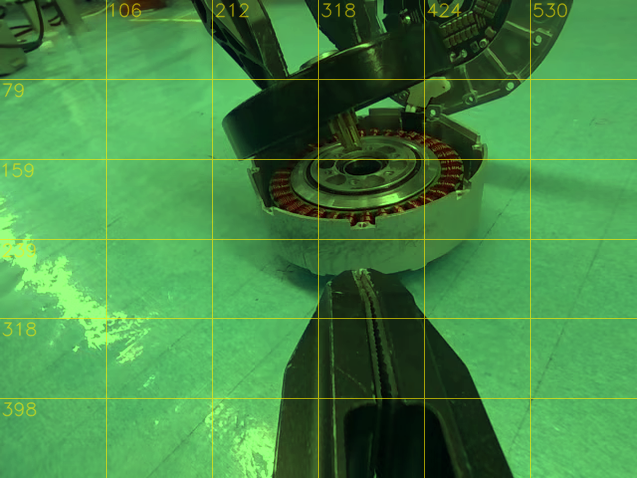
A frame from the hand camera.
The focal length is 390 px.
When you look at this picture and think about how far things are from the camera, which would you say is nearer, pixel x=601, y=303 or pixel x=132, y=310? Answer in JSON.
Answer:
{"result": "pixel x=601, y=303"}
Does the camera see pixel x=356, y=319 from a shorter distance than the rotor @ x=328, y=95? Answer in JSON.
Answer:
{"result": true}
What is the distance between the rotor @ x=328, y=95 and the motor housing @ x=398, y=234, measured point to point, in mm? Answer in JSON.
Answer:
{"result_mm": 50}
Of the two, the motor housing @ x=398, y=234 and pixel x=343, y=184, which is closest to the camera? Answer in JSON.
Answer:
{"result": "motor housing @ x=398, y=234"}
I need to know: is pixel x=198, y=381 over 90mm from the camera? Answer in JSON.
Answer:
{"result": true}
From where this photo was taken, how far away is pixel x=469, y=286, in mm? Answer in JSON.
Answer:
{"result_mm": 147}
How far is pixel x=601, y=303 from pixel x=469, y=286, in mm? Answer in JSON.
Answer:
{"result_mm": 42}
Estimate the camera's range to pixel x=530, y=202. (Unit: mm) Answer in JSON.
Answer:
{"result_mm": 176}
